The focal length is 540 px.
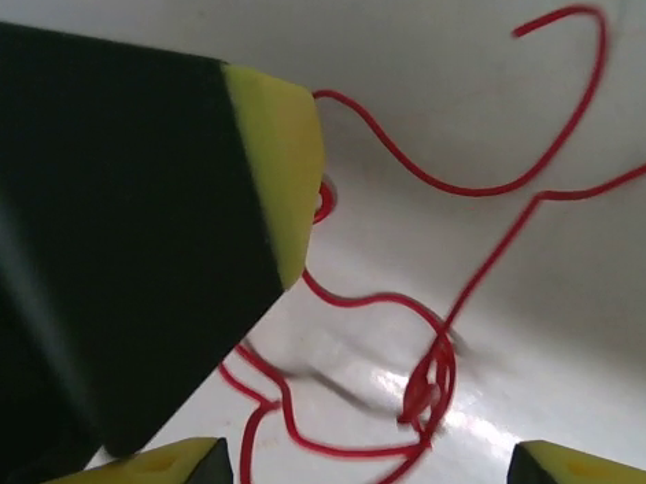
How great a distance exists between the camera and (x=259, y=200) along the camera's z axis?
8.0 cm

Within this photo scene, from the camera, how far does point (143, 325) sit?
0.07 metres

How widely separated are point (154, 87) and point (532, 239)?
0.09 m

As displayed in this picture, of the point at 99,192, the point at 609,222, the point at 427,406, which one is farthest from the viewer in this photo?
the point at 427,406

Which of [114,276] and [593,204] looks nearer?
[114,276]

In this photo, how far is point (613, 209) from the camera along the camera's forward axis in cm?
11.5

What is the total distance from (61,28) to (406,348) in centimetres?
17.2

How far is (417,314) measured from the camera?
14.1 cm

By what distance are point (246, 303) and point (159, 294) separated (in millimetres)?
14

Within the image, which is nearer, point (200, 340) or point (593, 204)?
point (200, 340)

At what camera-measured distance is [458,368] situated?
0.445 ft

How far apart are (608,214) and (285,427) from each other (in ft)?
0.36

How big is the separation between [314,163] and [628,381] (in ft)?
0.28

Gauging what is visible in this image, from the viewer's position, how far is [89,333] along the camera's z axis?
0.221 feet

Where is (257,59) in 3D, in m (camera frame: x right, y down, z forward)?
(-0.019, -0.053, 0.162)

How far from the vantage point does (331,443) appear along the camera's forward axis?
15.8 cm

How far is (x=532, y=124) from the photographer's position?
0.402 ft

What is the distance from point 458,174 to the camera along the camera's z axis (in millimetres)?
133

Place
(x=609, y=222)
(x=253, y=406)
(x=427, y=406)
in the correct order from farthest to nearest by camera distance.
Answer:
(x=253, y=406)
(x=427, y=406)
(x=609, y=222)

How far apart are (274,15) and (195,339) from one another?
0.369ft

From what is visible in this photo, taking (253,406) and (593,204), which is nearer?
(593,204)

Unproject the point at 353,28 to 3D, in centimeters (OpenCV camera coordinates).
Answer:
(0.8, -5.6, 14.5)

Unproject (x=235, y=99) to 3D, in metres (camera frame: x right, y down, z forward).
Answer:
(-0.012, -0.019, 0.074)
